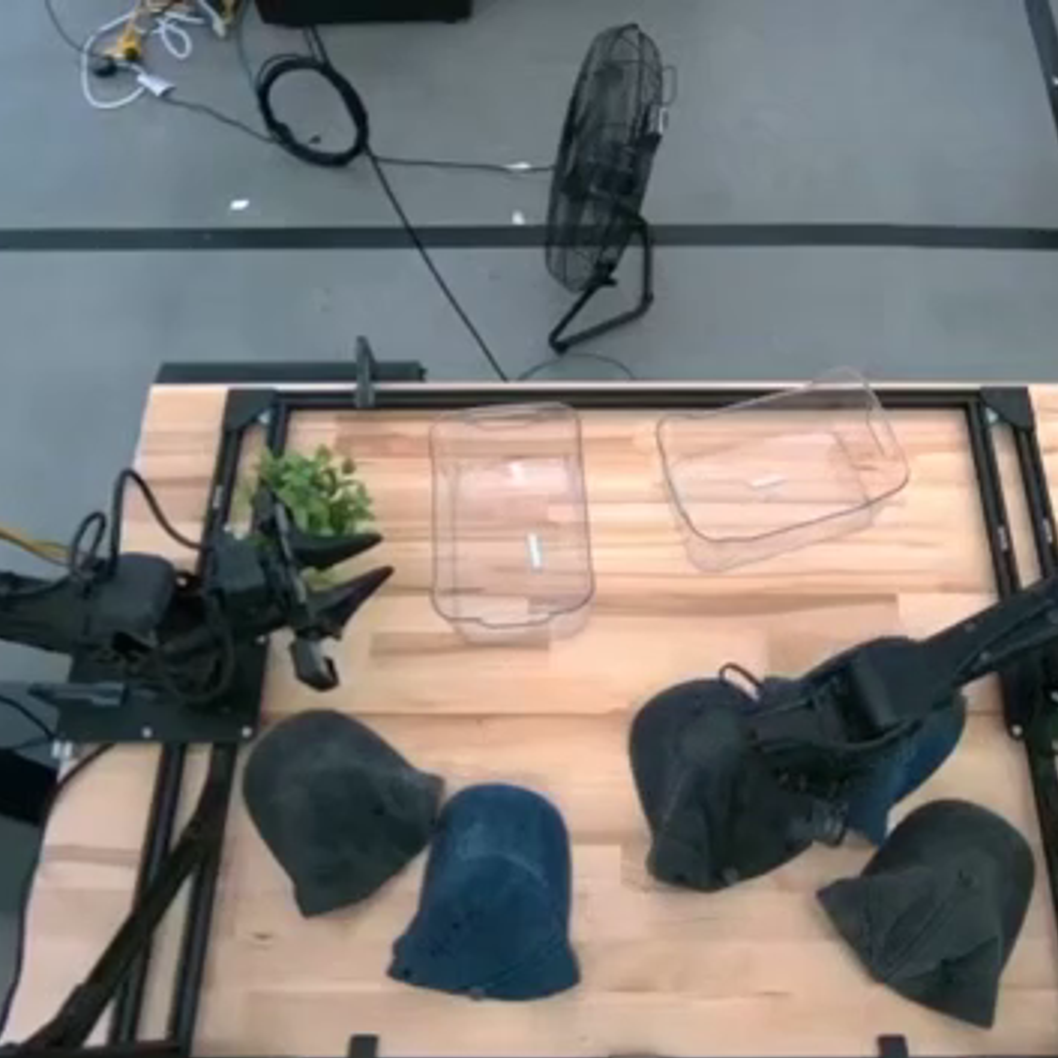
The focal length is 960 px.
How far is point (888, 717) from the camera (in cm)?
74.0
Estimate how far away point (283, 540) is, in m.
0.837
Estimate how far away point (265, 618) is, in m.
0.793
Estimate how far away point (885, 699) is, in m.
0.744
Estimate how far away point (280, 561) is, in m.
0.822
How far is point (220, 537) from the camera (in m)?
0.765
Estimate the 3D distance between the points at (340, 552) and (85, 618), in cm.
21.9
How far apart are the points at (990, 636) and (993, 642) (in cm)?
0.5
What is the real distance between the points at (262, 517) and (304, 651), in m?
0.130
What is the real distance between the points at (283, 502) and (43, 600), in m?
0.218
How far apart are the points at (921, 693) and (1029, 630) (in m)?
0.093
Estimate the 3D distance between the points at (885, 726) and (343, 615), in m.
0.464
